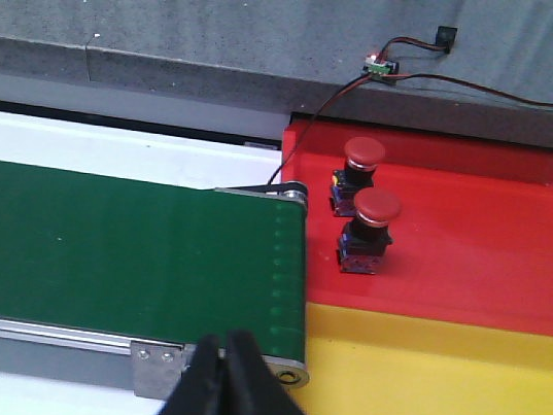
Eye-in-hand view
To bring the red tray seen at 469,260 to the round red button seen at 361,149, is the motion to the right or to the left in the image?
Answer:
Left.
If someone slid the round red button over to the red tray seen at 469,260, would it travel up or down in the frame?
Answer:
Down.
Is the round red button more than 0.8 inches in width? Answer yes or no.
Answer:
Yes.
